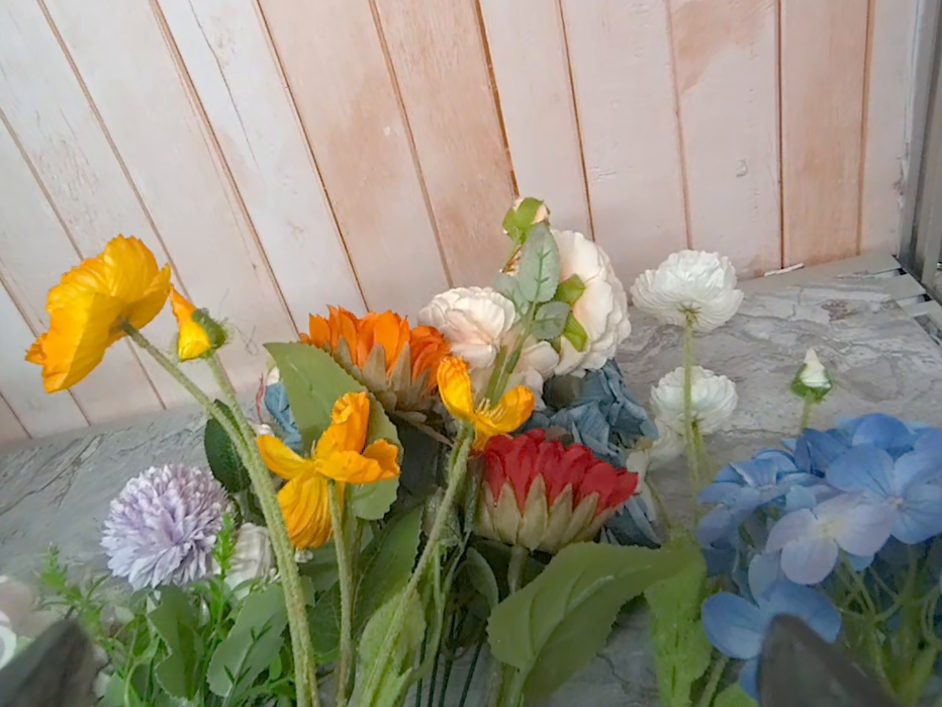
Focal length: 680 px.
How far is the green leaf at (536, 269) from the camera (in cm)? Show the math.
Real size ≈ 3.9 cm
Edges: (536, 224), (536, 303)
Apparent size = 303 - 224 = 79 px
Distance from the camera = focal length * real size / apparent size = 680 * 3.9 / 79 = 33.6 cm
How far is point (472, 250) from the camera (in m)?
0.53
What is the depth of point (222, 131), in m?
0.49
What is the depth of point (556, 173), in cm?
49.7
